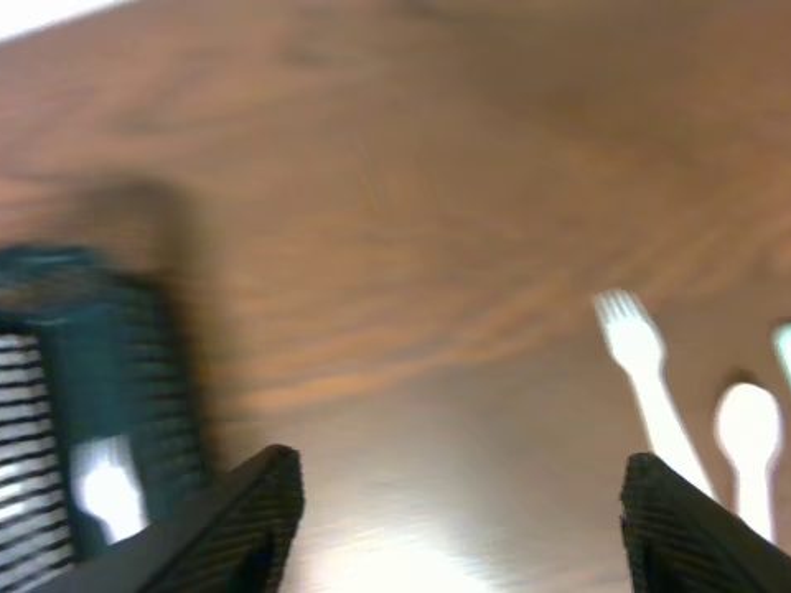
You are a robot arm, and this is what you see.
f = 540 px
- To move the white spoon seen at (750, 435) toward the middle of the image, do I slide it left or right?
- left
- With pixel x increasing to the right, is the white spoon seen at (750, 435)'s x-coordinate minus the image centre's x negative or positive?
- positive
